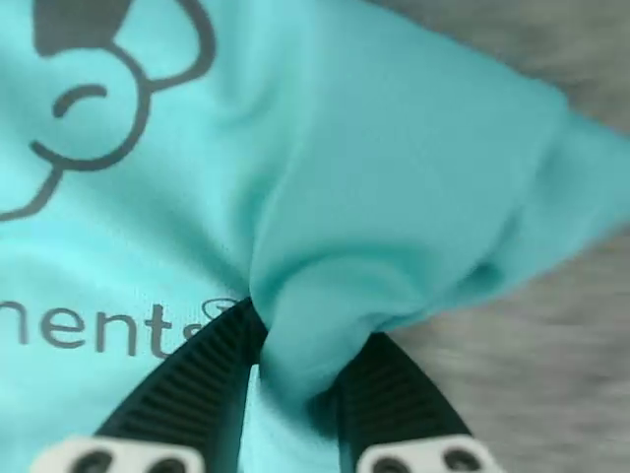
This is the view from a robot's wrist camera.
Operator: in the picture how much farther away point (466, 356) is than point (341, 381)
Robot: 0.044 m
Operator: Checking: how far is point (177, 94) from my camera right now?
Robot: 0.109 m
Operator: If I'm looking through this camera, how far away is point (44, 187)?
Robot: 0.121 m
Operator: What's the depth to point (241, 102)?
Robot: 0.108 m
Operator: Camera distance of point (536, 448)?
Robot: 0.158 m
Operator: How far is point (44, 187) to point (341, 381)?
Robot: 0.095 m
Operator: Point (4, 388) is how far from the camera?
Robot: 0.151 m
